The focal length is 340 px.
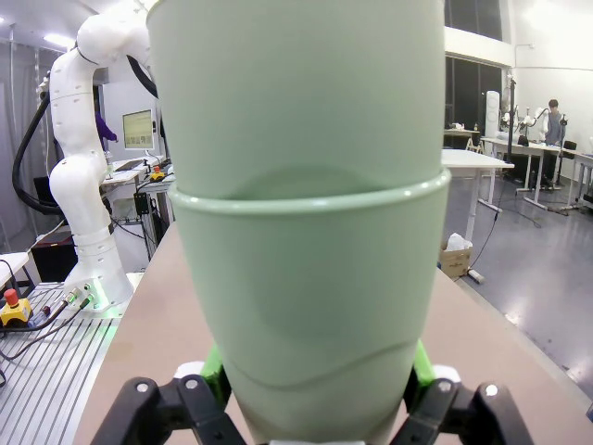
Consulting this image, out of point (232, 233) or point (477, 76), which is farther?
point (477, 76)

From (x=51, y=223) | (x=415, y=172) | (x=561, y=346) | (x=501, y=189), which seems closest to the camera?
(x=415, y=172)

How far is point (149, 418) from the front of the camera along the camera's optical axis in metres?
0.08

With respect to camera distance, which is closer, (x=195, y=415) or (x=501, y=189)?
(x=195, y=415)

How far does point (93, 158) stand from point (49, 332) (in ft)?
1.47

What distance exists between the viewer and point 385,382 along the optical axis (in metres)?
0.08

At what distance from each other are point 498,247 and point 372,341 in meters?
3.35

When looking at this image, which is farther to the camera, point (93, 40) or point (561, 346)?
point (561, 346)

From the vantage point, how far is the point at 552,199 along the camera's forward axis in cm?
408.3

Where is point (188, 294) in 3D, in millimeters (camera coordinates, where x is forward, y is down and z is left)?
(586, 110, 199)

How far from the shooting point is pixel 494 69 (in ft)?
16.64

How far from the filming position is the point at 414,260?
2.66 inches

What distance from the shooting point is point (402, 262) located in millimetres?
66

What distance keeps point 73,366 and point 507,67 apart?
7.36 metres

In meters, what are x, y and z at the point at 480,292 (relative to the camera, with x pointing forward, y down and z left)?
(2.108, 0.415, -1.331)

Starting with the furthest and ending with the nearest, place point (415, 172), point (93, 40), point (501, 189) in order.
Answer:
point (501, 189), point (93, 40), point (415, 172)

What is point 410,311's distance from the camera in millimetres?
75

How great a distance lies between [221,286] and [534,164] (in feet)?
19.45

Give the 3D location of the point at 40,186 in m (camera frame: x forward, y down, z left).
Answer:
(2.392, -0.444, 2.358)

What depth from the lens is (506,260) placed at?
8.336 feet

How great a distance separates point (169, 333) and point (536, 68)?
6553mm

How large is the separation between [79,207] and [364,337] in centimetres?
78.4

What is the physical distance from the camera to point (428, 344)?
1.405 ft
